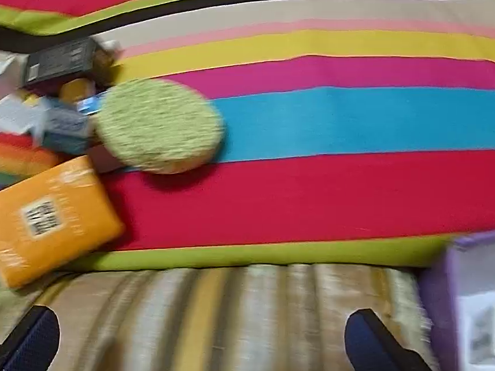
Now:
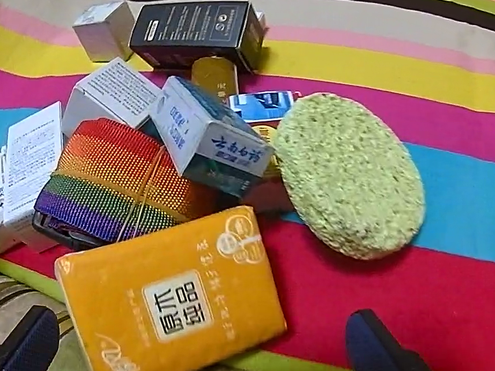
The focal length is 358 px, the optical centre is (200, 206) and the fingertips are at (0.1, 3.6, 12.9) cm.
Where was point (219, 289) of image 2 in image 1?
[66, 204]
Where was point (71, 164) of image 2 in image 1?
out of view
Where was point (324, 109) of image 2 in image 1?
[131, 89]
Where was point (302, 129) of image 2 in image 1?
[111, 102]
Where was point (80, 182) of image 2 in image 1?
out of view
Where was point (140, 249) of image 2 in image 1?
[16, 189]
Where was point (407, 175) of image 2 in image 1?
[203, 115]
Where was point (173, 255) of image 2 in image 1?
[35, 188]
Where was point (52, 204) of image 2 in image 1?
out of view
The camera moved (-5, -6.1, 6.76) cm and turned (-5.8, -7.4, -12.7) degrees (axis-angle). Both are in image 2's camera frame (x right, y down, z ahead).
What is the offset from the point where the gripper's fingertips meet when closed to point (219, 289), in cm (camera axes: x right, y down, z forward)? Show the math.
Match in image 1: (66, 204)
Lens distortion: small
Corrected for the turn = (66, 204) rotated by (5.8, 7.4, 12.7) degrees = (123, 145)
Parallax in y = 145 - 289 = -144 px
Pixels from centre = 145 - 206 = -61 px
Depth = (focal length * move down - pixels from centre * move ahead) / parallax = (358 * (-6.1) - (-61) * 6.76) / (-144) = (-2183.8 - (-412.36)) / (-144) = -1771.44 / (-144) = 12.3 cm
Right of the camera = (x - centre x) * depth / focal length = (219 - 200) * 12.3 / 358 = 0.7 cm
Down from the camera = (y - centre y) * depth / focal length = (289 - 206) * 12.3 / 358 = 2.9 cm
Offset = (right, down, depth) - fingertips = (0.7, 2.9, 12.3) - (0.1, 3.6, 12.9) = (0.6, -0.7, -0.6) cm
Would the fingertips close on that exact spot? yes
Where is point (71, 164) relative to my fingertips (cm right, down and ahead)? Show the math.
Match in image 1: out of view, so can't triangulate
Estimated depth: about 14.9 cm
Right of the camera: about -5.7 cm
Down from the camera: about -1.8 cm
Offset = (right, down, depth) - fingertips = (-5.7, -1.8, 14.9) - (0.1, 3.6, 12.9) = (-5.8, -5.4, 2.0) cm
Would the fingertips close on that exact spot? no
